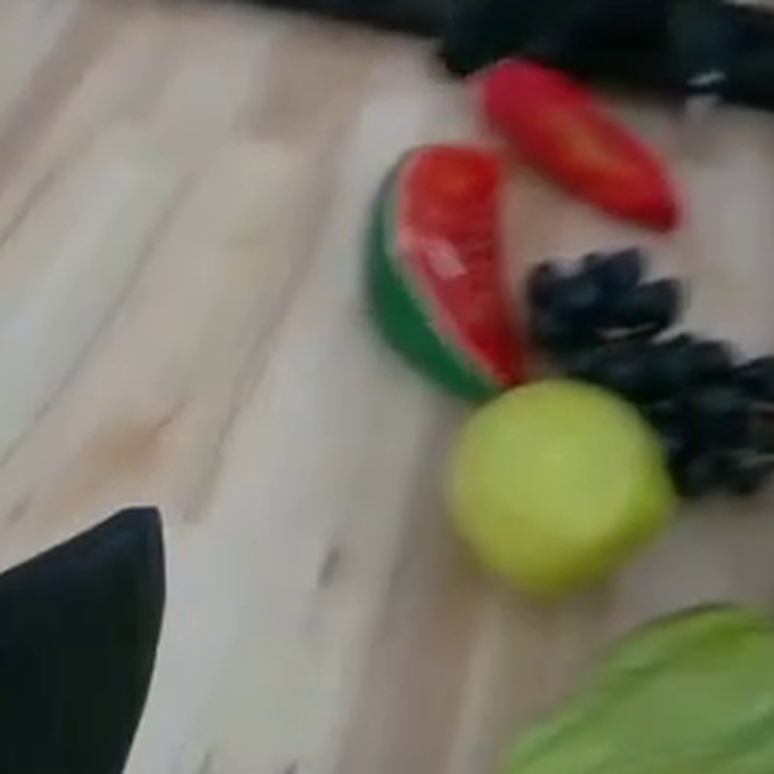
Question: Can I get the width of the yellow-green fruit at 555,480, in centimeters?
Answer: Approximately 7.3 cm.

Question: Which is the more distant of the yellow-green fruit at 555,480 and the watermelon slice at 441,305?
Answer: The watermelon slice.

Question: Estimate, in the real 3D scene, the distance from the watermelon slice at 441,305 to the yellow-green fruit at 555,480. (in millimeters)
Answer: Approximately 104 mm.

